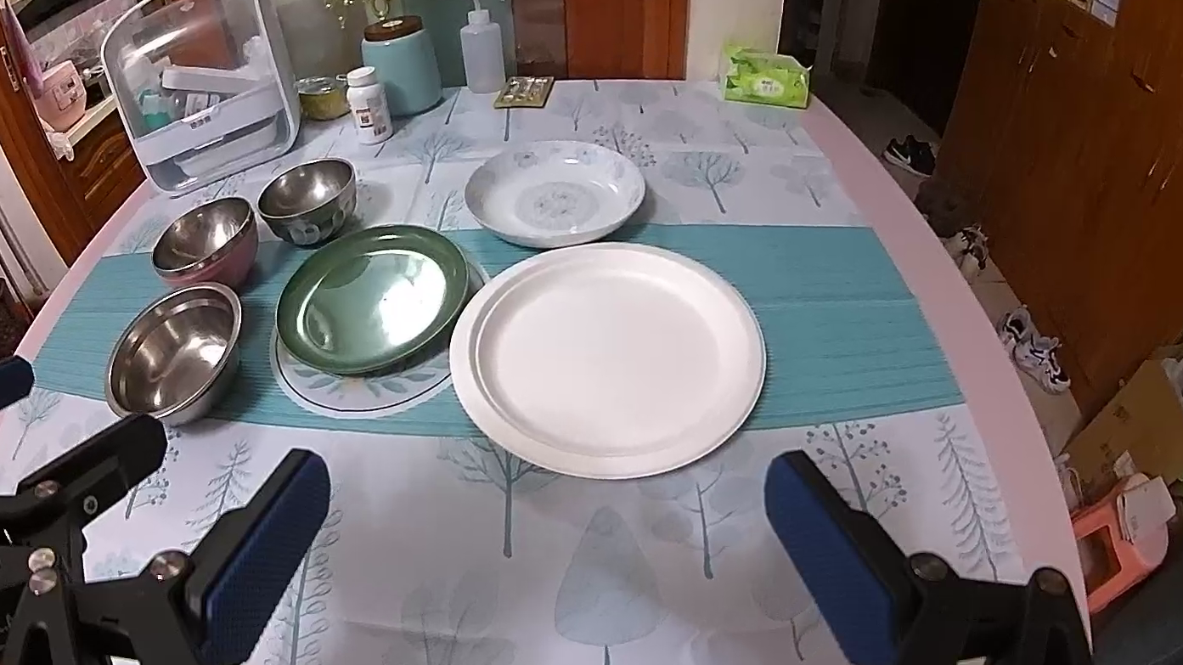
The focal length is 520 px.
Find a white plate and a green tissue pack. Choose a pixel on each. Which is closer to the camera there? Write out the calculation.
White plate: pixel (609, 359), depth ≈ 38.1 cm
Green tissue pack: pixel (755, 76), depth ≈ 68.2 cm
Depths: 38.1 < 68.2
Closer: white plate
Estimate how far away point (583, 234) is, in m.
0.451
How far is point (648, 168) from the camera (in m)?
0.569
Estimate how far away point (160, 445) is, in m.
0.117
